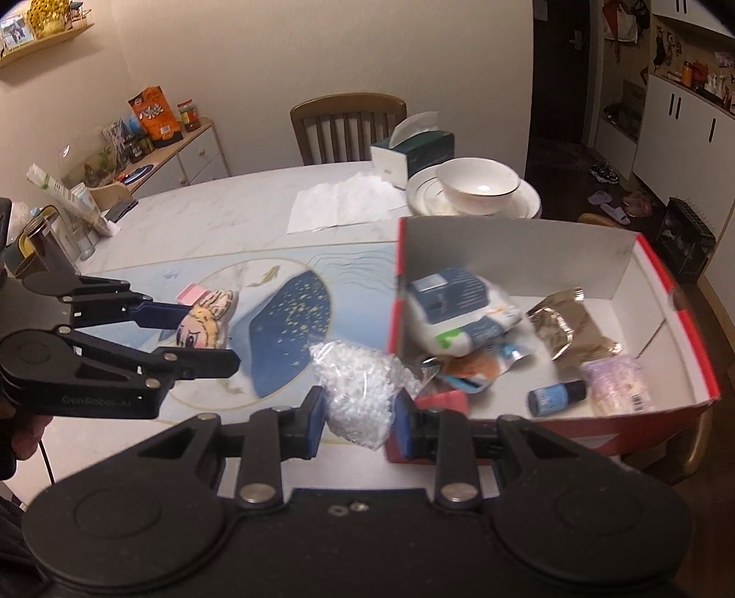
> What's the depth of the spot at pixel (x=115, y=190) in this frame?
30.5 in
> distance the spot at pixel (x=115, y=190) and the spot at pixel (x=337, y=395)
40.6 in
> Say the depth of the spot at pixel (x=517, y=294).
15.1 in
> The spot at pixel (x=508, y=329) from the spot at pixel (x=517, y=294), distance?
3.5 in
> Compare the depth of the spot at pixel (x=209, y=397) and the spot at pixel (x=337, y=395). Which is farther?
the spot at pixel (x=209, y=397)
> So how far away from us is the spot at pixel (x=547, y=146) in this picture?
93.2 in
